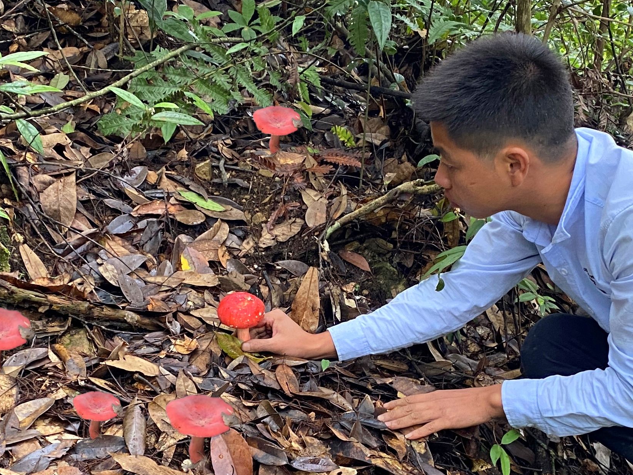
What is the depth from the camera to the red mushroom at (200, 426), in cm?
317.6
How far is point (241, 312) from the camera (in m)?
3.734
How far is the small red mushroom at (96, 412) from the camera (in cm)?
325.6
